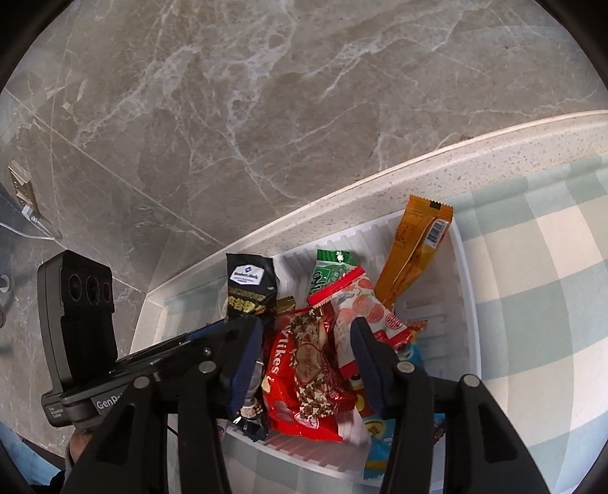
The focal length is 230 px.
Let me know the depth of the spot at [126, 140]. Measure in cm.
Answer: 14.4 centimetres.
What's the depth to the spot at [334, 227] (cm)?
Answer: 20.8 centimetres.
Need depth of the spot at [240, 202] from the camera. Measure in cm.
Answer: 21.6 centimetres.
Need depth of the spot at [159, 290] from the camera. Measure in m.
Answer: 0.476 metres.
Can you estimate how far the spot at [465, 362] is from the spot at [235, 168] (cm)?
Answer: 21.6 centimetres.
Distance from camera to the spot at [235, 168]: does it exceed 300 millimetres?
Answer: No.
